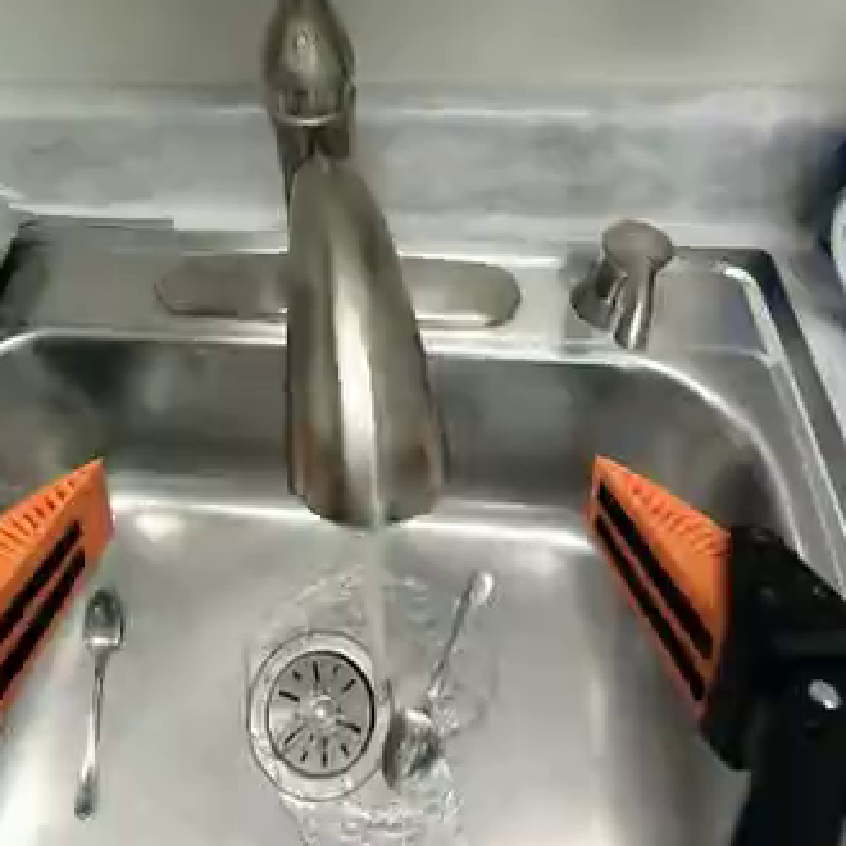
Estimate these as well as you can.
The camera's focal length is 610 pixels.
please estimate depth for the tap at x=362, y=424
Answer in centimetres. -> 17.7cm
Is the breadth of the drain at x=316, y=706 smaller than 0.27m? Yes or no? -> yes
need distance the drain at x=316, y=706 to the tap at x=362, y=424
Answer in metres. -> 0.416m
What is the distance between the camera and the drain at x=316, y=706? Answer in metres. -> 0.491m
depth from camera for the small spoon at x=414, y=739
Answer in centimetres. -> 47.2cm
